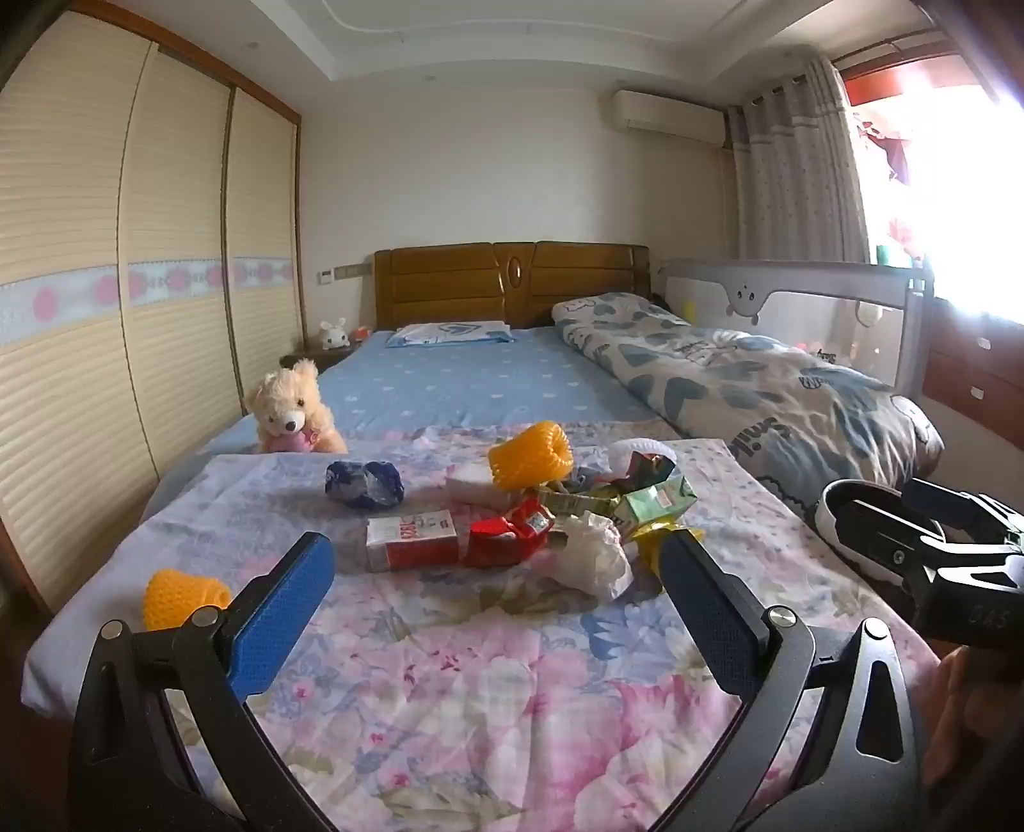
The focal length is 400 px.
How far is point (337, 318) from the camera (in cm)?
247.8
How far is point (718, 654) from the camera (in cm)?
6.6
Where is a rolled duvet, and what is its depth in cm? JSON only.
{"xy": [768, 384], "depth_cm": 73.6}
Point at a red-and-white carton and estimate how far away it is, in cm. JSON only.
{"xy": [413, 544], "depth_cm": 33.8}
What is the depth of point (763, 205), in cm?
180.3
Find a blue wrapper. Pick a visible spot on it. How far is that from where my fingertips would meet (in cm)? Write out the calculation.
Where the fingertips would meet: pixel (492, 523), depth ≈ 13.1 cm
Blue wrapper: pixel (365, 485), depth ≈ 42.5 cm
Forward = object depth - fingertip depth = 42.5 - 13.1 = 29.4 cm
Right of the fingertips ≈ -14.2 cm
Down from the fingertips ≈ 3.9 cm
Total distance = sqrt(forward^2 + right^2 + down^2) = sqrt(29.4^2 + (-14.2)^2 + 3.9^2) = 32.9 cm
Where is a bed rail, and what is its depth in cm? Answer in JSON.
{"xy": [800, 301], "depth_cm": 101.7}
